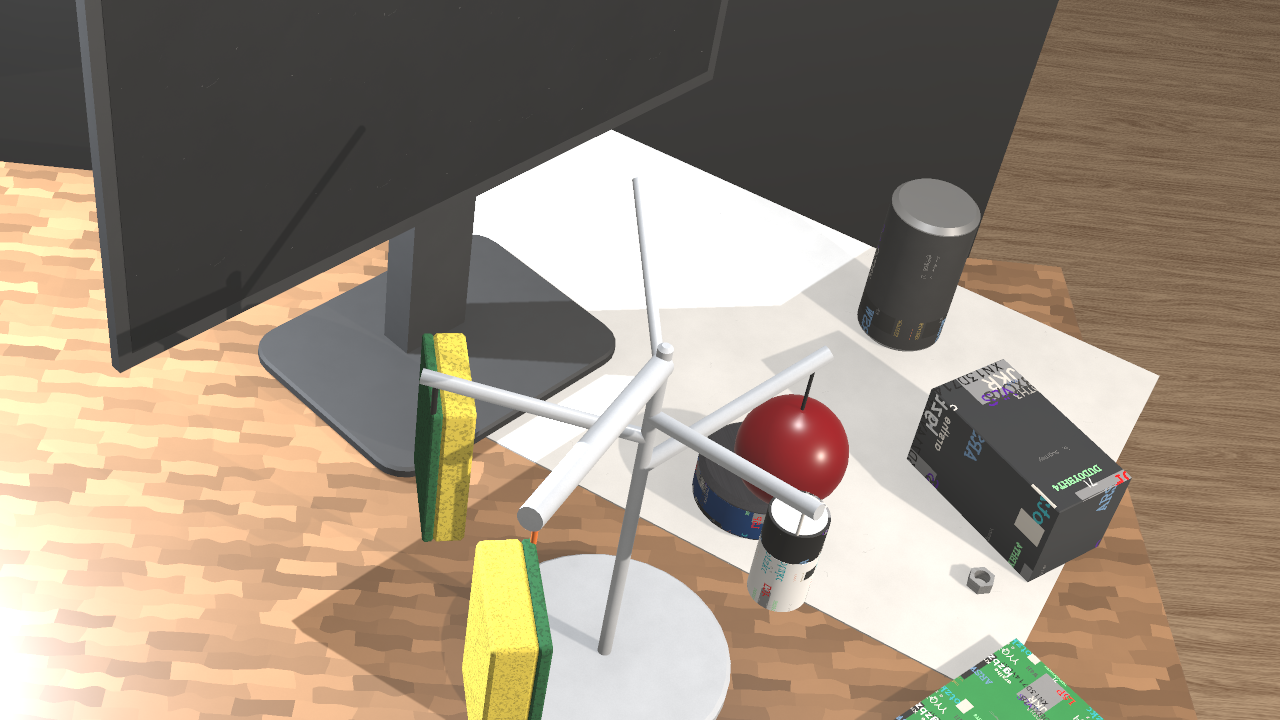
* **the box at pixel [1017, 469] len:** 154 mm.
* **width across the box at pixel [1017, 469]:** 97 mm.
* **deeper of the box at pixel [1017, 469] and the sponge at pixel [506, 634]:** The box.
